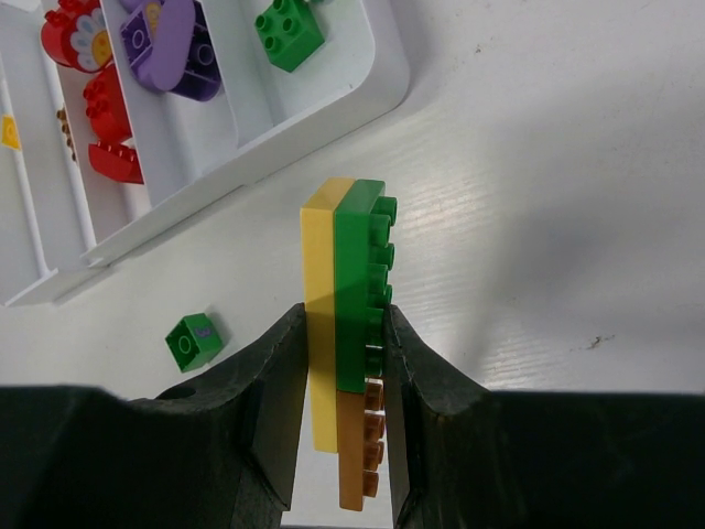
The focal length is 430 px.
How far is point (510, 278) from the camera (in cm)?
22.4
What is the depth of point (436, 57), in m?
0.236
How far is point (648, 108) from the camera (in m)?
0.189
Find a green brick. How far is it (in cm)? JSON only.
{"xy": [366, 215], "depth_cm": 11.9}
